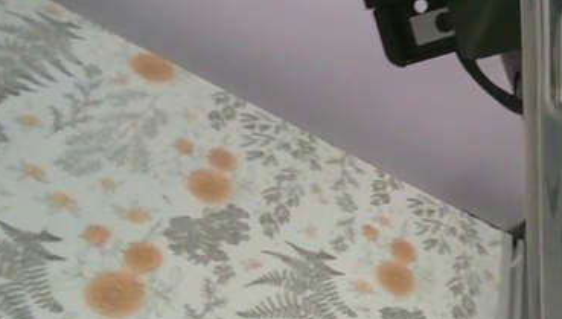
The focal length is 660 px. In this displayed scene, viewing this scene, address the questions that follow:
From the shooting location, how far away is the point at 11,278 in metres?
0.514

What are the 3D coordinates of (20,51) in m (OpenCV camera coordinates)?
(-0.243, -0.105, 0.694)

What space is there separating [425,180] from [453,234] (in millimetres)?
118

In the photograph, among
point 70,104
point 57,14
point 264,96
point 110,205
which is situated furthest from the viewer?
point 264,96

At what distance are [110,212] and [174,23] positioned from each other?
298 mm

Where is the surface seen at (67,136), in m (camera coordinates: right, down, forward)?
(-0.182, -0.021, 0.631)

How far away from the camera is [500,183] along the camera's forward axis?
0.781 meters

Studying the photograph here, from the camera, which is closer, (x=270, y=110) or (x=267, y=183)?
(x=267, y=183)

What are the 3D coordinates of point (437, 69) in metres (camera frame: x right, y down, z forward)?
(0.178, -0.102, 0.727)

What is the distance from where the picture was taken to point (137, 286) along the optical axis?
21.28 inches

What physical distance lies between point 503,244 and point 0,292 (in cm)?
49.1

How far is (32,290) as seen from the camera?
1.684 feet

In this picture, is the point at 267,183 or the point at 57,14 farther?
the point at 57,14

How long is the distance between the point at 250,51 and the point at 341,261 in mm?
290

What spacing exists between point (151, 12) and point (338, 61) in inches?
8.86

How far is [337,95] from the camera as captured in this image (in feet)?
2.572

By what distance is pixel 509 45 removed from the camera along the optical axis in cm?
14.3

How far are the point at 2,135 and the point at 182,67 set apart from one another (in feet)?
0.691

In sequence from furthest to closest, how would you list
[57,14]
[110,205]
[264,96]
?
1. [264,96]
2. [57,14]
3. [110,205]

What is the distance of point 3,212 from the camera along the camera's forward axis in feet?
1.812

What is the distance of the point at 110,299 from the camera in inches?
20.70

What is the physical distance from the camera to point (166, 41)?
818 millimetres

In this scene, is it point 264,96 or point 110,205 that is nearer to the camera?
point 110,205
